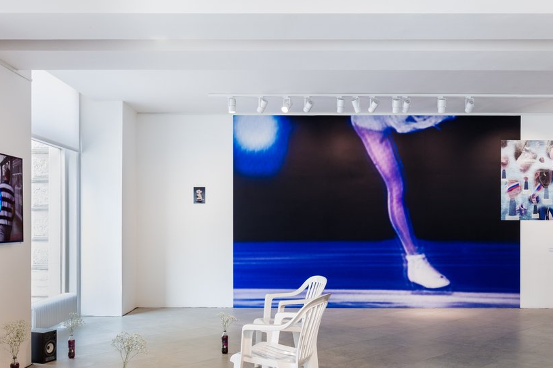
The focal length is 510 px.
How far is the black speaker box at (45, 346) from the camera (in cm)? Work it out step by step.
Endpoints: (43, 330), (43, 363)
Real span ≈ 35.4 cm
Span in pixels = 363 − 330 = 33 px
Distance = focal length × real span ÷ span in pixels = 510 × 35.4 ÷ 33 = 547.1 cm
